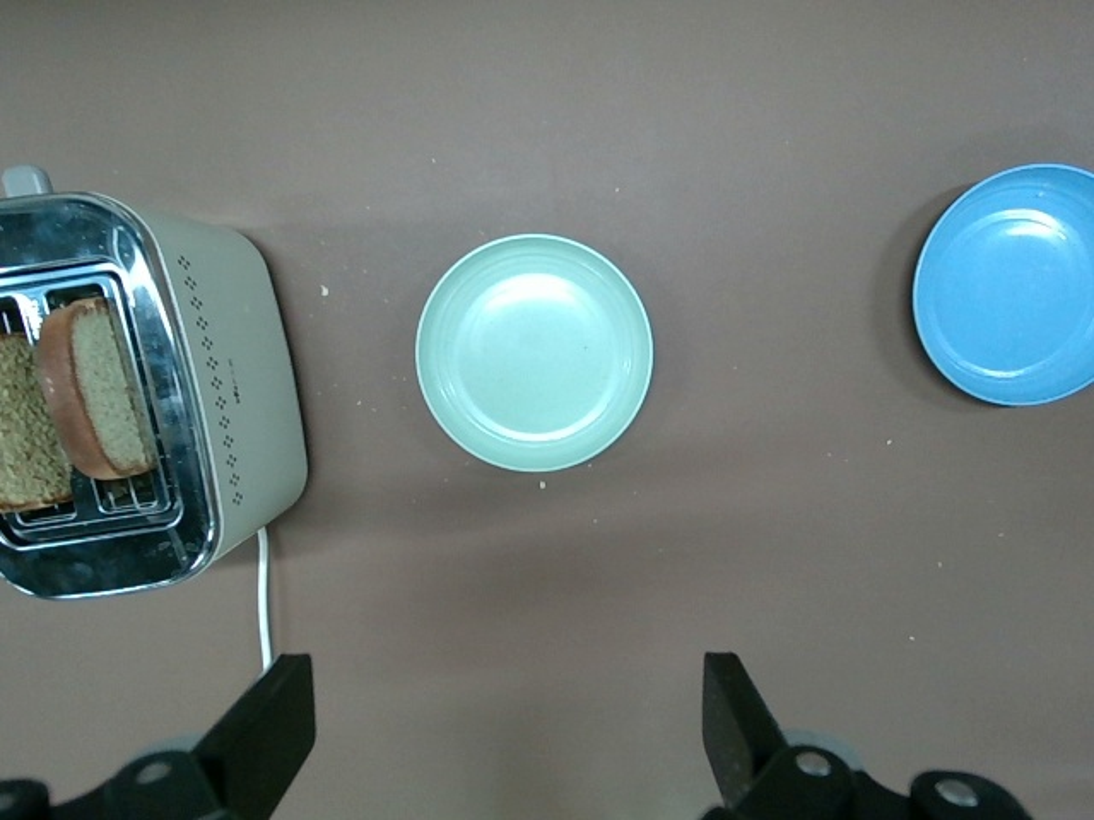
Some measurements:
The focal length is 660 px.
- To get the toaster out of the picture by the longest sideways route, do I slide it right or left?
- right
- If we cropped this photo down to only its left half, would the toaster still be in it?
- yes
